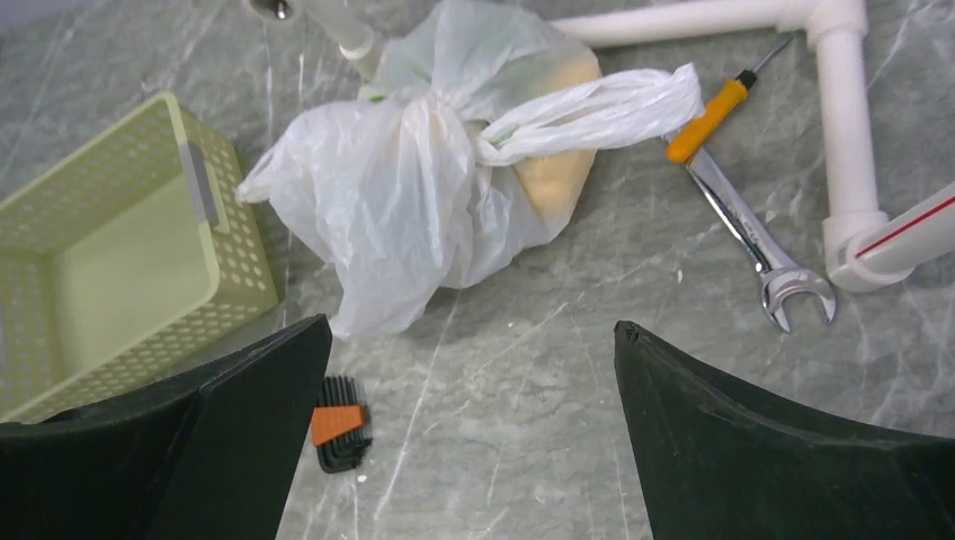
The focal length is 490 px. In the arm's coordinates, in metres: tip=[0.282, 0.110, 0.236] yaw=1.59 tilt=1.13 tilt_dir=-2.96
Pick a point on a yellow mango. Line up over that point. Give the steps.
Yellow mango: pixel (559, 173)
Where the gripper would land: (579, 362)
Offset right in the picture ~ -0.001 m
Offset up in the picture ~ 0.125 m
Picture right, in the arm's axes = (cos(yaw), sin(yaw)) = (cos(1.59), sin(1.59)) = (-0.019, 1.000)
Picture up, in the arm's axes = (-sin(yaw), cos(yaw)) = (-1.000, -0.019)
Move = offset right * picture right + offset up * picture up = -0.001 * (-0.019, 1.000) + 0.125 * (-1.000, -0.019) = (-0.125, -0.003) m
Target = tip + move = (0.282, 0.110) + (-0.125, -0.003) = (0.157, 0.107) m
Distance to move = sqrt((-0.125)**2 + (-0.003)**2) = 0.125 m
Lined up already (within 0.02 m)? 0.125 >= 0.02, so no
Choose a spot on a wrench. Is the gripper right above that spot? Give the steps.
Wrench: pixel (748, 236)
Where the gripper would land: (579, 362)
Offset right in the picture ~ 0.121 m
Offset up in the picture ~ 0.084 m
Picture right, in the arm's axes = (cos(yaw), sin(yaw)) = (cos(1.59), sin(1.59)) = (-0.019, 1.000)
Picture up, in the arm's axes = (-sin(yaw), cos(yaw)) = (-1.000, -0.019)
Move = offset right * picture right + offset up * picture up = 0.121 * (-0.019, 1.000) + 0.084 * (-1.000, -0.019) = (-0.086, 0.119) m
Target = tip + move = (0.282, 0.110) + (-0.086, 0.119) = (0.196, 0.229) m
Distance to move = sqrt((-0.086)**2 + 0.119**2) = 0.147 m
Lined up (within 0.02 m)? 0.147 >= 0.02, so no
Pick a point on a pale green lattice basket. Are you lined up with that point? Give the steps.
Pale green lattice basket: pixel (230, 241)
Where the gripper would land: (579, 362)
Offset right in the picture ~ -0.278 m
Offset up in the picture ~ 0.100 m
Picture right, in the arm's axes = (cos(yaw), sin(yaw)) = (cos(1.59), sin(1.59)) = (-0.019, 1.000)
Picture up, in the arm's axes = (-sin(yaw), cos(yaw)) = (-1.000, -0.019)
Move = offset right * picture right + offset up * picture up = -0.278 * (-0.019, 1.000) + 0.100 * (-1.000, -0.019) = (-0.095, -0.280) m
Target = tip + move = (0.282, 0.110) + (-0.095, -0.280) = (0.187, -0.170) m
Distance to move = sqrt((-0.095)**2 + (-0.280)**2) = 0.296 m
Lined up (within 0.02 m)? 0.296 >= 0.02, so no
